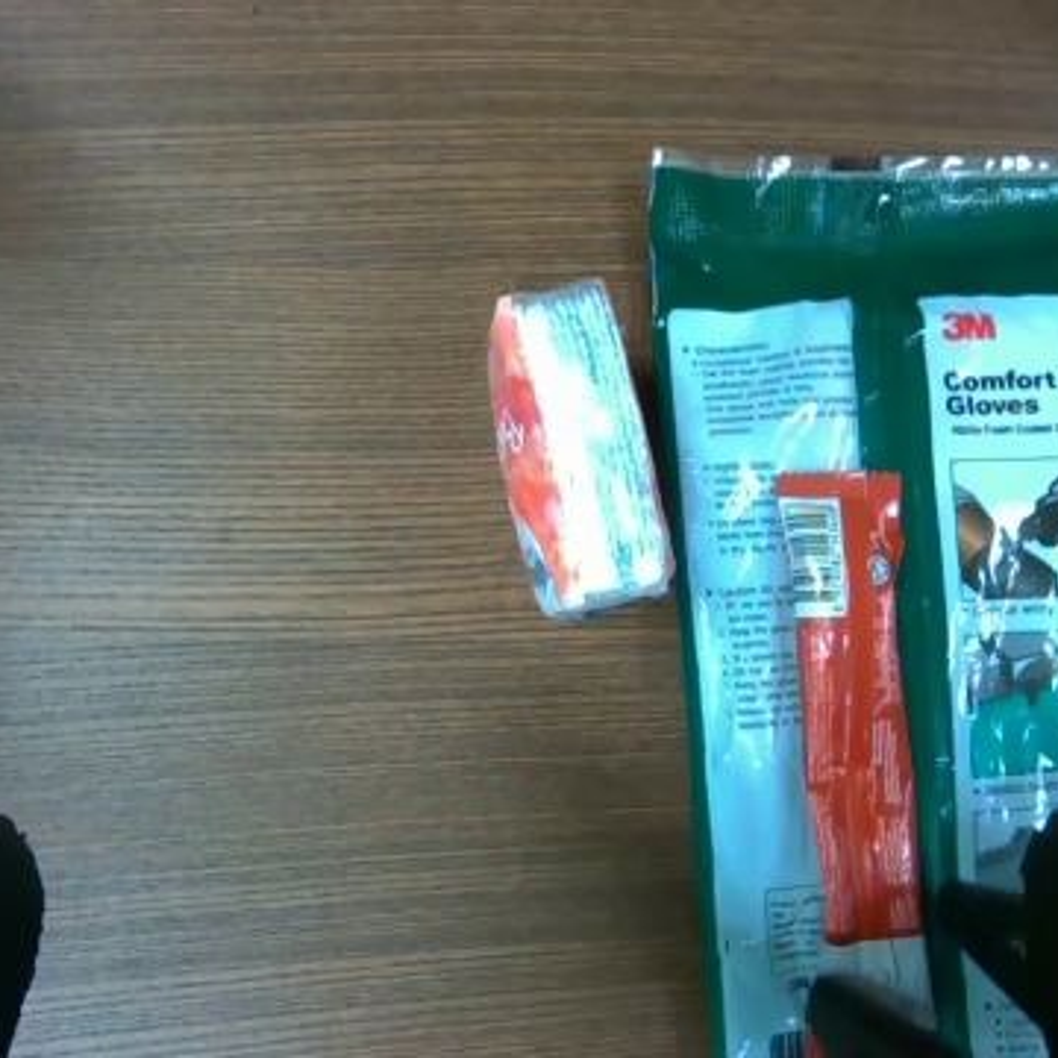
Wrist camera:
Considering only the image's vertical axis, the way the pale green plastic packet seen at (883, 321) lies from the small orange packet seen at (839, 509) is up.
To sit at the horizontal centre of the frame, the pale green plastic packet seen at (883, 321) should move left.
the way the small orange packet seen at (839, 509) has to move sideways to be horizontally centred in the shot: left.
